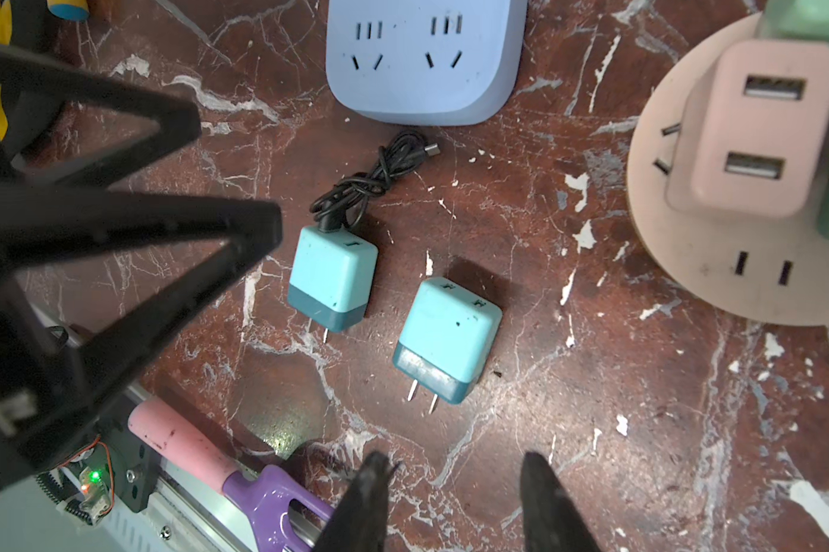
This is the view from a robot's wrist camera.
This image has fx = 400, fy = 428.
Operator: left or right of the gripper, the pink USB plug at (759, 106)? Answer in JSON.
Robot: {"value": "right"}
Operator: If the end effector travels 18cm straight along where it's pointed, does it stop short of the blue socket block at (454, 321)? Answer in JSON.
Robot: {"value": false}
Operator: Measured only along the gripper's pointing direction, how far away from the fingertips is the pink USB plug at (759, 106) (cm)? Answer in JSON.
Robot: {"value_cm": 4.0}
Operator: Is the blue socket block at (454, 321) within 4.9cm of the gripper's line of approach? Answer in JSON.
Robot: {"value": true}
